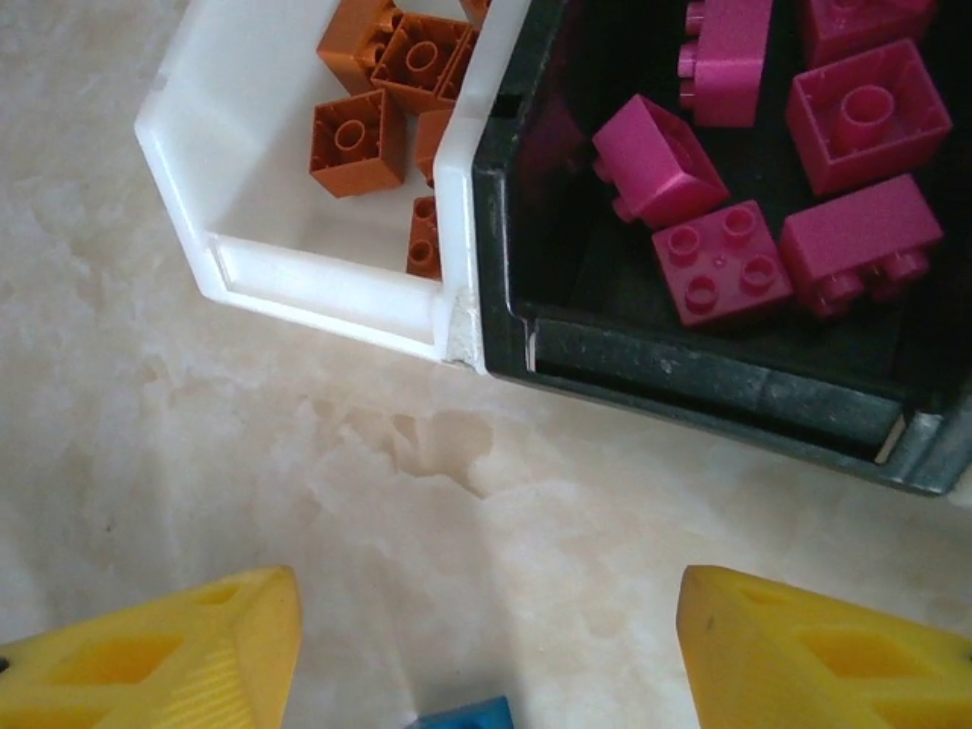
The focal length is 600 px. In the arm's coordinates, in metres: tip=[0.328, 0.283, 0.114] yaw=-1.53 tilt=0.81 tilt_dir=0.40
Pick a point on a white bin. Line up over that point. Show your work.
White bin: at (278, 249)
Going straight down, the gripper lands at: (601, 573)
Gap right in the picture: about -0.094 m
Gap up in the picture: about 0.104 m
Picture right, in the arm's axes = (cos(yaw), sin(yaw)) = (cos(-1.53), sin(-1.53)) = (0.041, -0.999)
Picture up, in the arm's axes = (-sin(yaw), cos(yaw)) = (0.999, 0.041)
Move = gap right * picture right + gap up * picture up = -0.094 * (0.041, -0.999) + 0.104 * (0.999, 0.041) = (0.100, 0.098) m
Goal = tip + move = (0.328, 0.283) + (0.100, 0.098) = (0.428, 0.381) m
Length of the move = sqrt(0.100^2 + 0.098^2) = 0.140 m
Lined up to begin with (within 0.02 m)? 0.140 >= 0.02, so no
